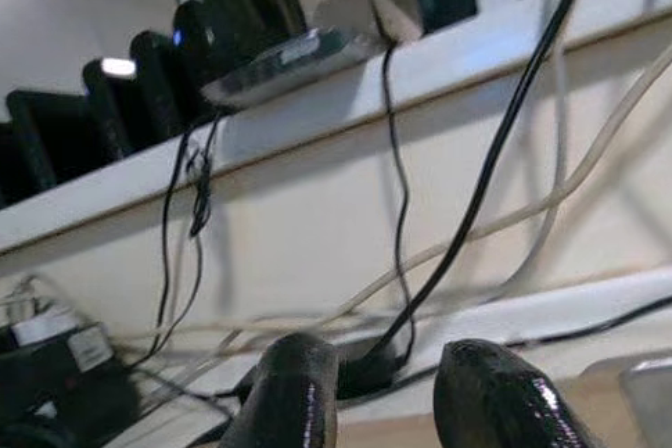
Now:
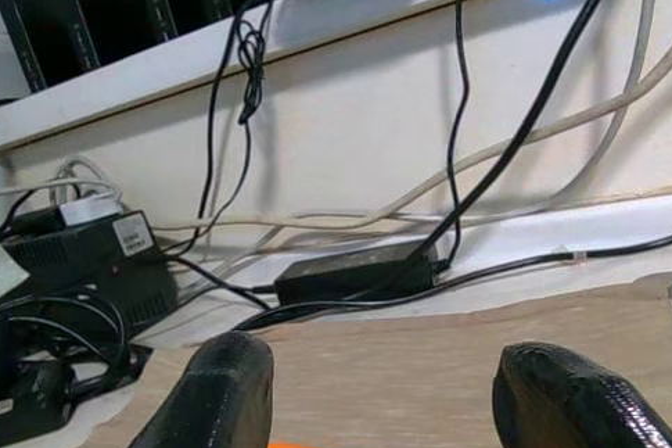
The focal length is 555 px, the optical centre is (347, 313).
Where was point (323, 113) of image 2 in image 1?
[273, 219]
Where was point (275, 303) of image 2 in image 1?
[236, 407]
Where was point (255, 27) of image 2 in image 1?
[202, 145]
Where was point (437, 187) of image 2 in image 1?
[388, 285]
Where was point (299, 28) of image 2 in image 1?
[244, 144]
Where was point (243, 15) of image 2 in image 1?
[190, 135]
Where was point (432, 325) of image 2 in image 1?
[392, 428]
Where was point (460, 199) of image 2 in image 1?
[413, 294]
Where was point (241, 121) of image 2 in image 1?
[192, 234]
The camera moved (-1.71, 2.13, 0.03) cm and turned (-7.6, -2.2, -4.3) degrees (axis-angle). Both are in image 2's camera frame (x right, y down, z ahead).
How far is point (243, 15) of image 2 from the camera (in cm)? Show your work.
In image 1: (190, 135)
Lens distortion: small
Corrected for the turn = (190, 135) rotated by (7.6, 2.2, 4.3) degrees = (222, 41)
Disparity in y = 41 - 15 = 26 px
Pixels from centre = 41 - 313 = -272 px
Depth = (focal length · move down - pixels from centre · move ahead) / disparity = (555 · 2.13 - (-272) · 0.03) / 26 = (1182.15 - (-8.16)) / 26 = 1190.31 / 26 = 45.8 cm
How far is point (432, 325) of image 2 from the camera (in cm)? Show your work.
In image 1: (392, 428)
Lens distortion: small
Corrected for the turn = (392, 428) rotated by (7.6, 2.2, 4.3) degrees = (407, 357)
Disparity in y = 357 - 325 = 32 px
Pixels from centre = 357 - 313 = 44 px
Depth = (focal length · move down - pixels from centre · move ahead) / disparity = (555 · 2.13 - 44 · 0.03) / 32 = (1182.15 - 1.32) / 32 = 1180.83 / 32 = 36.9 cm
